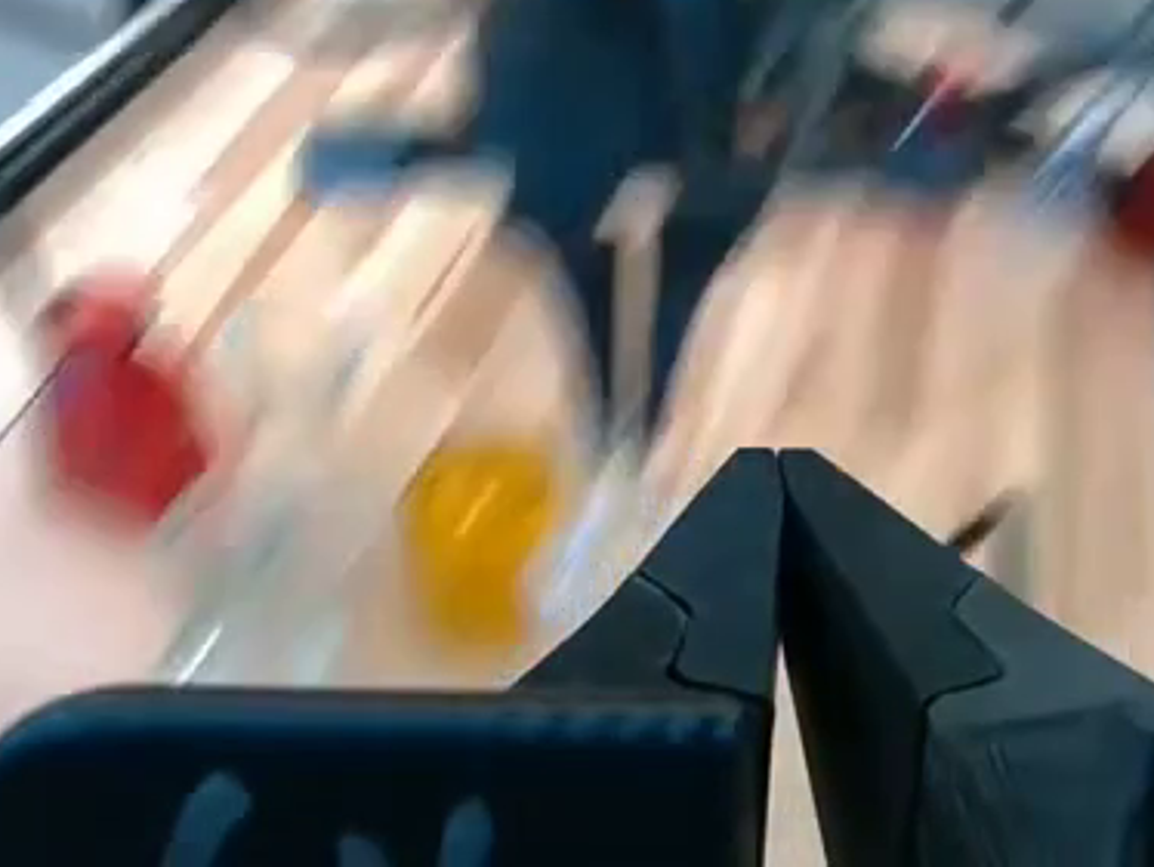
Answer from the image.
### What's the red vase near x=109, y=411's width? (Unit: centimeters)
5.9 centimetres

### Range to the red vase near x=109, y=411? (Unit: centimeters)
38.7 centimetres

